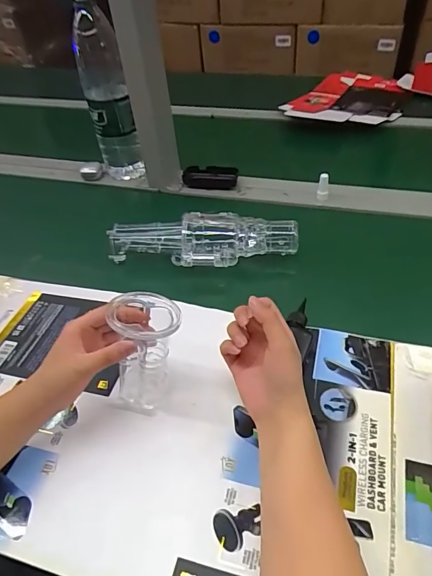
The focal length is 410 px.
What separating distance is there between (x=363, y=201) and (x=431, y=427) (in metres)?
0.456

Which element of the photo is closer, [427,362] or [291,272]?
[427,362]

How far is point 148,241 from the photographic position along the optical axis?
2.212 feet

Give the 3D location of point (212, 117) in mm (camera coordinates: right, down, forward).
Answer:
(-7, -455, 1125)

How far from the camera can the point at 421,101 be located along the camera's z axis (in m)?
1.056

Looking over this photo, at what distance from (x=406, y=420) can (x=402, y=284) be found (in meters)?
0.317

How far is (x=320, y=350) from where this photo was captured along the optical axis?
1.680 feet

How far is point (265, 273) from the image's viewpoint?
0.657 m

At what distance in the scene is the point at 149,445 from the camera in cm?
44.6

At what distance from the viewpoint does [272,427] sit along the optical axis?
375 millimetres

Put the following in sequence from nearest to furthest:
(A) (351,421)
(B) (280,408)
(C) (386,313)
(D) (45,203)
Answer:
(B) (280,408), (A) (351,421), (C) (386,313), (D) (45,203)

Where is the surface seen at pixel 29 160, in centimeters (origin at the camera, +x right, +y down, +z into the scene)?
(-44.0, -30.0, 100.5)

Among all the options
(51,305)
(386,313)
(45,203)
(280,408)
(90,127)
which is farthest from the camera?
(90,127)

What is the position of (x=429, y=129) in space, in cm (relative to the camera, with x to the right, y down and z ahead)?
(50.9, -37.7, 97.7)

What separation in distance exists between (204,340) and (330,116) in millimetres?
743

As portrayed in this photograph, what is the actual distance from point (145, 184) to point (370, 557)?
0.760m

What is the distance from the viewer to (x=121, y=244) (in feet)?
2.240

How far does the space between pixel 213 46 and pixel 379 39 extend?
2.568 feet

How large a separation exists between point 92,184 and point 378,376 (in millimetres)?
698

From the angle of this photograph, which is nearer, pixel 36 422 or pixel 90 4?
pixel 36 422

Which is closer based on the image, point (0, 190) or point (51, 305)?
point (51, 305)

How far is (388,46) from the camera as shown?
1685 mm

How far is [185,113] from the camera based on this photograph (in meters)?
1.181
